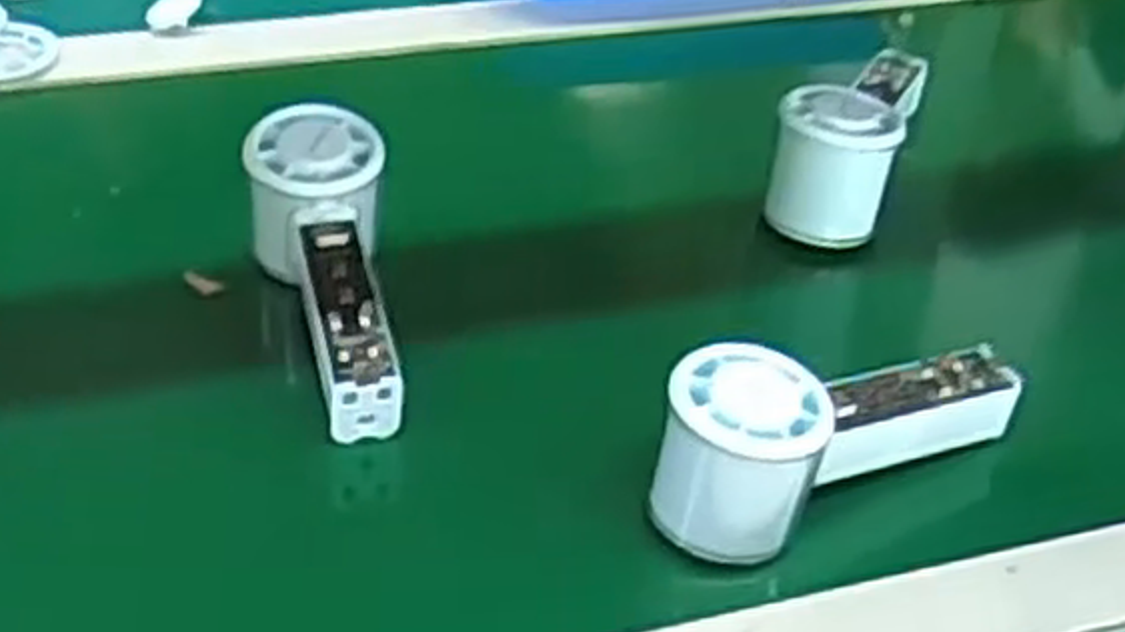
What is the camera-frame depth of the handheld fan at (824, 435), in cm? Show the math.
Edges: (664, 428), (1006, 432)
Physical size parallel to the image plane ~ 12.8 cm
Size in pixels = sqrt((1006 - 664)**2 + (432 - 428)**2) = 342 px
Focal length ~ 1490 px
Depth = focal length * physical size / size in pixels = 1490 * 12.8 / 342 = 55.8 cm
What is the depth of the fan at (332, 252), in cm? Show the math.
Edges: (312, 102), (339, 445)
Physical size parallel to the image plane ~ 14.0 cm
Size in pixels = sqrt((339 - 312)**2 + (445 - 102)**2) = 344 px
Depth = focal length * physical size / size in pixels = 1490 * 14.0 / 344 = 60.6 cm
